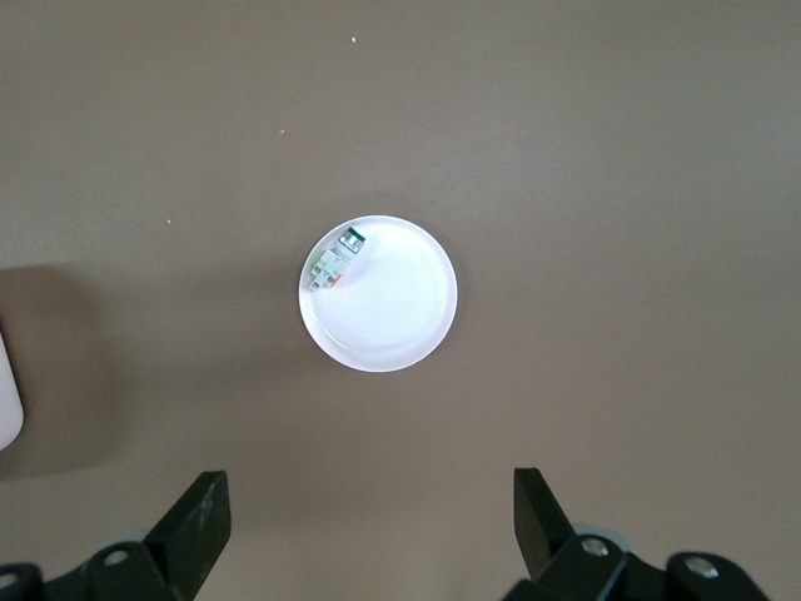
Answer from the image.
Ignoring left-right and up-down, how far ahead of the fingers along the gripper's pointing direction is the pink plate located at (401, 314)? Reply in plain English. The along-axis distance from the fingertips to the pink plate works out to 42.4 cm.
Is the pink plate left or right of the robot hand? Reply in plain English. The lateral correction needed for the pink plate is to the right.
